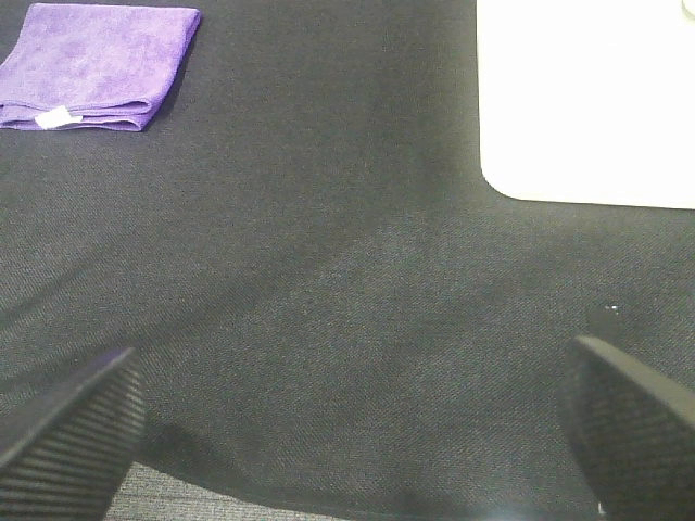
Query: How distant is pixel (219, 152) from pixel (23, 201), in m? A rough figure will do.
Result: Approximately 0.15m
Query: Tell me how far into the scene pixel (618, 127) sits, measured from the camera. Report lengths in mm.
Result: Approximately 403mm
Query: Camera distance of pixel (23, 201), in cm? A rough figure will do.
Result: Approximately 42cm
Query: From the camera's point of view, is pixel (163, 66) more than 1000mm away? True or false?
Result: False
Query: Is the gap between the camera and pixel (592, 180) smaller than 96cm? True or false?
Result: True
